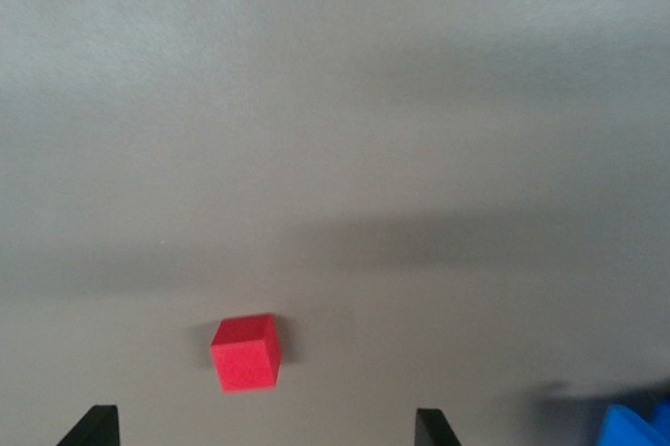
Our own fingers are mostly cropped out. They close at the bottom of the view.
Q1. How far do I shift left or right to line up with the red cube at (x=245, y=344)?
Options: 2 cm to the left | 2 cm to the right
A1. 2 cm to the left

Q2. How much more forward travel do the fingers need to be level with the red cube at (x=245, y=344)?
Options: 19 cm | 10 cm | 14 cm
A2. 14 cm

